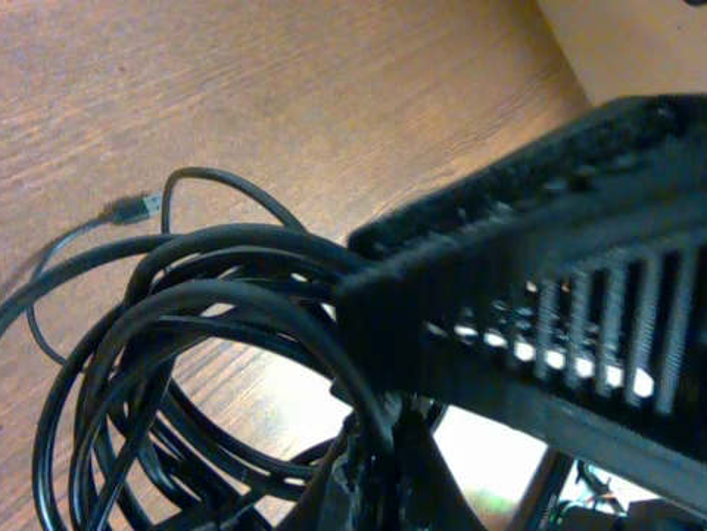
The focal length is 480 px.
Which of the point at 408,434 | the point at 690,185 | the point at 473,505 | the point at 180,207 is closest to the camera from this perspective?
the point at 690,185

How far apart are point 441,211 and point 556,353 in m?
0.04

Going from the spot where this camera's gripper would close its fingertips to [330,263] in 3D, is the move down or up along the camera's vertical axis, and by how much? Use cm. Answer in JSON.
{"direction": "up", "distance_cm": 3.4}

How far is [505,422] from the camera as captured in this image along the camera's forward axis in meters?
0.08

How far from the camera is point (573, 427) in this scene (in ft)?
0.24

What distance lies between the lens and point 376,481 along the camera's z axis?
6.8 cm

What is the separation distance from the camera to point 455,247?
72 millimetres

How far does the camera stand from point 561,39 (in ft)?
2.29

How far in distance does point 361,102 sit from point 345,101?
0.061 feet

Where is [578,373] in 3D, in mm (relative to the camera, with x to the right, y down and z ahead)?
(36, 17, 73)

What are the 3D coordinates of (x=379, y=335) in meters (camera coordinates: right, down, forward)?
(0.004, 0.011, 0.079)

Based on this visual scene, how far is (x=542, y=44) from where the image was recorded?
68.4 cm

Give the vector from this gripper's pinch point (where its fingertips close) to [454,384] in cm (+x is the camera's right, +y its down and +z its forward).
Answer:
(0.9, -1.4, -1.7)

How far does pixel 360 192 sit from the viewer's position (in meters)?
0.45

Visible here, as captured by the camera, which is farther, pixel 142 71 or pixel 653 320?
pixel 142 71

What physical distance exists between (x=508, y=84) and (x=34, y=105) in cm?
52.0

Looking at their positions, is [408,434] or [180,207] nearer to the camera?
[408,434]

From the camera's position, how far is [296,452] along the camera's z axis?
0.36 m

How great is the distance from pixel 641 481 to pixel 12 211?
0.34 metres

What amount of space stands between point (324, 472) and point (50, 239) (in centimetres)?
30.4

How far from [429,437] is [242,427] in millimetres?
294

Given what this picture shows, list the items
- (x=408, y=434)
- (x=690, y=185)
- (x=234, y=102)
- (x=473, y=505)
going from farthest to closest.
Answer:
(x=473, y=505), (x=234, y=102), (x=408, y=434), (x=690, y=185)

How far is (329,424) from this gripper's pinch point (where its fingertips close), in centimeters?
30.2

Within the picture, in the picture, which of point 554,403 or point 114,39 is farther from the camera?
point 114,39

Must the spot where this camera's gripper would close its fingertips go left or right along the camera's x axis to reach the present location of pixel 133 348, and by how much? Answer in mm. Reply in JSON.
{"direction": "left", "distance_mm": 59}

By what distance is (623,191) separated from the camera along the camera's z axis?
0.06 metres

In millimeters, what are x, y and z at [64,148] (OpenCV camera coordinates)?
(-185, -76, 324)
